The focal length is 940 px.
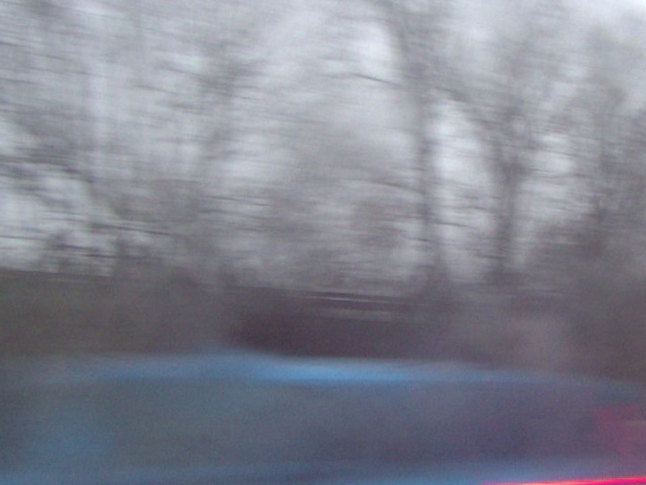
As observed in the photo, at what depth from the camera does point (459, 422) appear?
14.3 feet

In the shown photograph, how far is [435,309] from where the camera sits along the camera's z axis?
15050mm

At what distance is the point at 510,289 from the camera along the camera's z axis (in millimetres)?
17795

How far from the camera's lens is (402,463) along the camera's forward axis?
11.8 feet

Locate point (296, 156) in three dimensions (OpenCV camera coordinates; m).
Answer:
(-0.49, -1.63, 19.41)

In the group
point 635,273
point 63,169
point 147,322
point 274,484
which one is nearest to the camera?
point 274,484

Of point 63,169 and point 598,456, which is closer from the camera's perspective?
point 598,456

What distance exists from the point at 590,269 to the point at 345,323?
32.2 feet

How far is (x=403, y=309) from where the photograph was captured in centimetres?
1678

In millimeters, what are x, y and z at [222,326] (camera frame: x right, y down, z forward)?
(-1338, 1104, 12888)

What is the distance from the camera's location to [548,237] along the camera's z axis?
21.2 meters

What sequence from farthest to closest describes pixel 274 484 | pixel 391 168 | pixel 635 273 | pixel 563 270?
pixel 635 273 → pixel 563 270 → pixel 391 168 → pixel 274 484

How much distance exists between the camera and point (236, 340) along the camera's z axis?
1308cm

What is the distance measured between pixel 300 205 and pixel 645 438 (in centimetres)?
1491

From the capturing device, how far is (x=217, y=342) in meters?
13.1

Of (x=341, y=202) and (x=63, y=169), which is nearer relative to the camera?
(x=341, y=202)

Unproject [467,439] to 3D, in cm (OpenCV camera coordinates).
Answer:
(69, 90, 437)

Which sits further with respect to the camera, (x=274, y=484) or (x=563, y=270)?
(x=563, y=270)

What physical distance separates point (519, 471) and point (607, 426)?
0.51 m

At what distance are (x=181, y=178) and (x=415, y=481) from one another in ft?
49.1

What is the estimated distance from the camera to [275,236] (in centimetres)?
1450

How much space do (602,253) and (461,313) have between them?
22.5 ft

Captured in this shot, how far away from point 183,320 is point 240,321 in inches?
64.2
